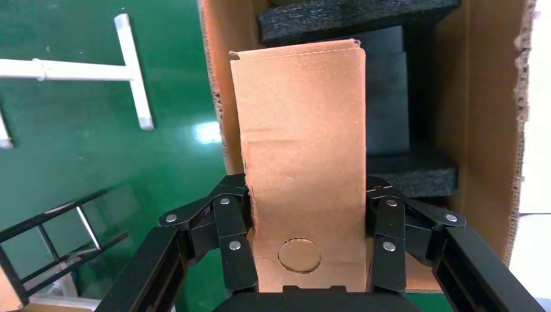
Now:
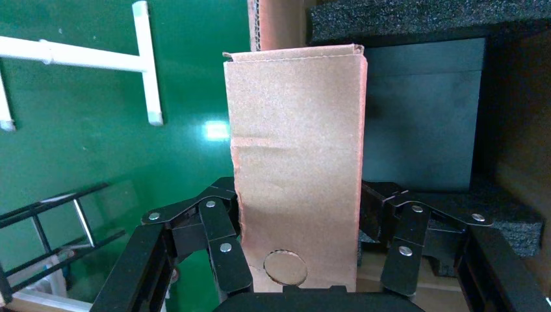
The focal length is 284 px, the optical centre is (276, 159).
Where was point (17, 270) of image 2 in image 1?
[30, 278]
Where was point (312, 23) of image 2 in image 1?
[261, 26]
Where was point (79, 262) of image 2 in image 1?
[87, 268]
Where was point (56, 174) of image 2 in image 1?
[56, 186]
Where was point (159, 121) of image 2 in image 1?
[150, 126]
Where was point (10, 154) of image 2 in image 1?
[10, 171]
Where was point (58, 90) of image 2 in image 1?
[51, 105]
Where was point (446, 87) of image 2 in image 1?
[379, 68]
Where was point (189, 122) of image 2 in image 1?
[178, 124]
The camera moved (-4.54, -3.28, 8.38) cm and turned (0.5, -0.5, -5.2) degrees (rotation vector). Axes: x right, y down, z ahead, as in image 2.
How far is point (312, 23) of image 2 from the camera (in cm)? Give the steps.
Same point in image 1: (261, 26)
Lens distortion: small
Corrected for the turn = (261, 26) rotated by (-0.5, 0.5, 5.2) degrees = (275, 28)
Shift in x = 275 − 312 = -37 px
Pixels from centre = 275 − 276 = -1 px
Depth = (focal length × move right − pixels from centre × move ahead) ÷ shift = (284 × (-4.54) − (-1) × 8.38) ÷ (-37) = (-1289.36 − (-8.38)) ÷ (-37) = -1280.98 ÷ (-37) = 34.6 cm
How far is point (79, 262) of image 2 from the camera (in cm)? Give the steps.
Same point in image 1: (87, 268)
Lens distortion: small
Corrected for the turn = (87, 268) rotated by (-0.5, 0.5, 5.2) degrees = (81, 253)
Shift in y = 253 − 262 = -9 px, too small to triangulate
Depth by eye ≈ 186.3 cm
